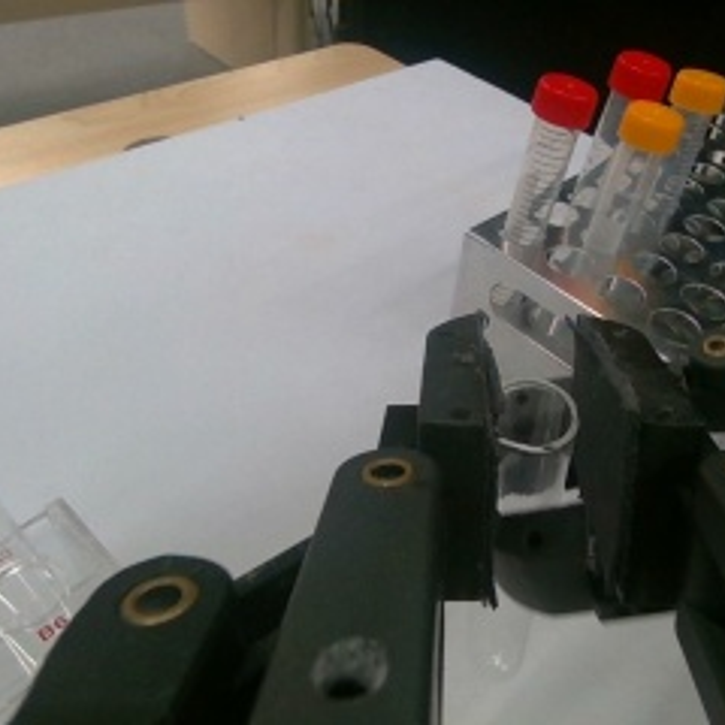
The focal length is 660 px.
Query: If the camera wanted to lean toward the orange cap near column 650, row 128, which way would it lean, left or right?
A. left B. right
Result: B.
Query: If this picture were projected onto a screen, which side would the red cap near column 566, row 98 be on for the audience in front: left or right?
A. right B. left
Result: A.
